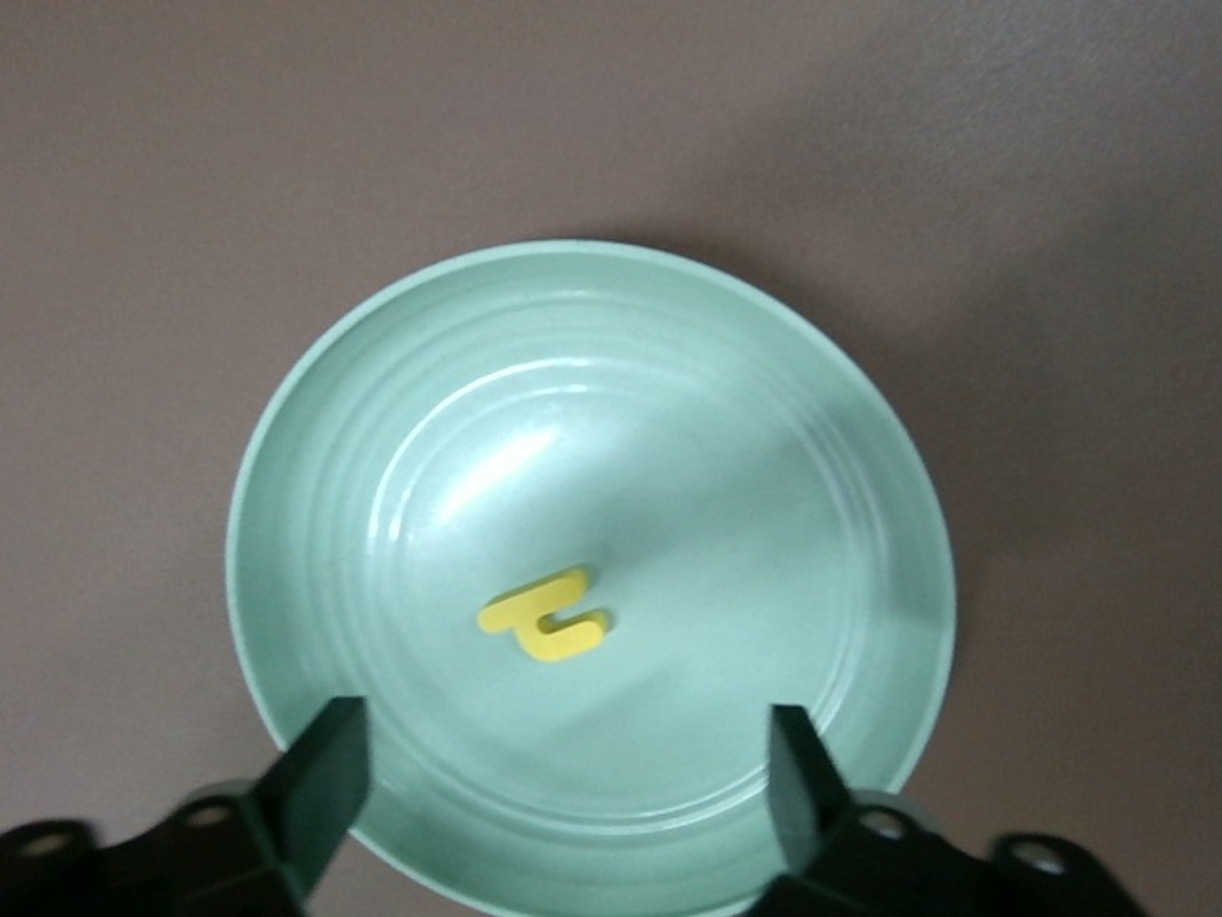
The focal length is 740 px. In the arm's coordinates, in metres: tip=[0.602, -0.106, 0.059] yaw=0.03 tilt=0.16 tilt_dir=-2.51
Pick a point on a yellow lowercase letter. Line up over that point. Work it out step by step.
Yellow lowercase letter: pixel (547, 614)
Spot straight below the gripper: (609, 637)
Error right in the picture ≈ -0.018 m
Error up in the picture ≈ 0.008 m
Picture right, in the arm's axes = (cos(yaw), sin(yaw)) = (cos(0.03), sin(0.03)) = (1.000, 0.030)
Picture up, in the arm's axes = (-sin(yaw), cos(yaw)) = (-0.030, 1.000)
Move = error right × picture right + error up × picture up = -0.018 × (1.000, 0.030) + 0.008 × (-0.030, 1.000) = (-0.018, 0.007) m
Target = tip + move = (0.602, -0.106) + (-0.018, 0.007) = (0.584, -0.099) m
Distance to move = √((-0.018)² + 0.007²) = 0.019 m
Lined up before moving (within 0.02 m)? 0.019 < 0.02, so yes
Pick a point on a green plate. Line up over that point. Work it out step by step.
Green plate: pixel (841, 421)
Spot straight below the gripper: (609, 637)
Error right in the picture ≈ 0.064 m
Error up in the picture ≈ 0.066 m
Picture right, in the arm's axes = (cos(yaw), sin(yaw)) = (cos(0.03), sin(0.03)) = (1.000, 0.030)
Picture up, in the arm's axes = (-sin(yaw), cos(yaw)) = (-0.030, 1.000)
Move = error right × picture right + error up × picture up = 0.064 × (1.000, 0.030) + 0.066 × (-0.030, 1.000) = (0.062, 0.068) m
Target = tip + move = (0.602, -0.106) + (0.062, 0.068) = (0.664, -0.038) m
Distance to move = √(0.062² + 0.068²) = 0.092 m
Lined up before moving (within 0.02 m)? 0.092 ≥ 0.02, so no
